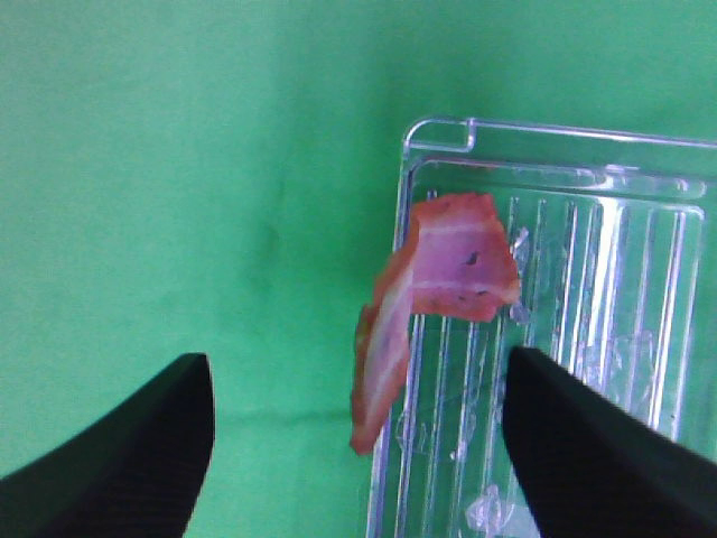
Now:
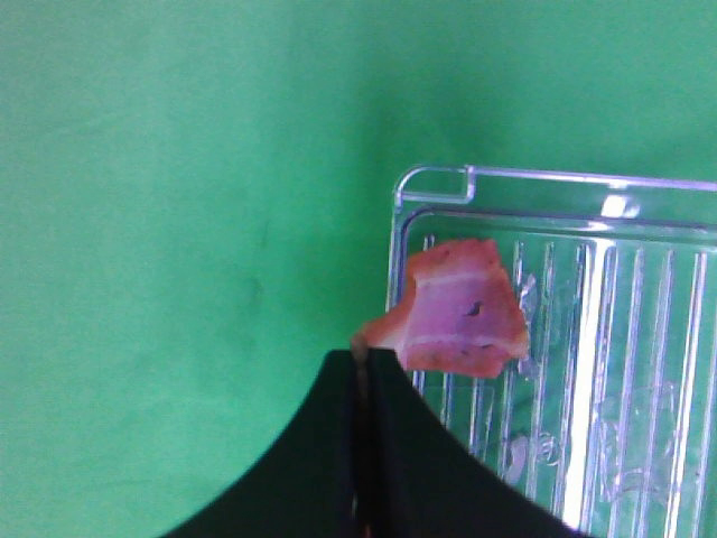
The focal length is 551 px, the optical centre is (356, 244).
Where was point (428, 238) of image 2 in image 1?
[431, 192]
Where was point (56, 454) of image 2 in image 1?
[86, 383]
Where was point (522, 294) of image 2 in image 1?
[515, 245]
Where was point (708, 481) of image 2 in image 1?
[682, 423]
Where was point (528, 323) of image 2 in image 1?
[520, 272]
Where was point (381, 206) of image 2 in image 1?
[389, 161]
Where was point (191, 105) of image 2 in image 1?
[216, 65]
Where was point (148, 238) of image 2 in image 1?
[175, 186]
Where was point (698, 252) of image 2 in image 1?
[678, 211]
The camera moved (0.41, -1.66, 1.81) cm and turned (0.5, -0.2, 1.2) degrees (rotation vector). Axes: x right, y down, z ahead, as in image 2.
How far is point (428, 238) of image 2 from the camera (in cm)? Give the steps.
Same point in image 1: (431, 192)
Lens distortion: small
Corrected for the turn = (431, 192) rotated by (-0.5, 0.2, -1.2) degrees = (432, 195)
Shift in y = 195 - 238 = -43 px
Pixels from centre = 195 - 244 = -49 px
Depth = (focal length * move down - pixels from centre * move ahead) / shift = (551 * (-1.66) - (-49) * 1.81) / (-43) = (-914.66 - (-88.69)) / (-43) = -825.97 / (-43) = 19.2 cm
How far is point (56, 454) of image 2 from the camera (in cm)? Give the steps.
Same point in image 1: (86, 383)
Lens distortion: small
Corrected for the turn = (86, 383) rotated by (-0.5, 0.2, -1.2) degrees = (91, 393)
Shift in y = 393 - 454 = -61 px
Pixels from centre = 393 - 244 = 149 px
Depth = (focal length * move down - pixels from centre * move ahead) / shift = (551 * (-1.66) - 149 * 1.81) / (-61) = (-914.66 - 269.69) / (-61) = -1184.35 / (-61) = 19.4 cm
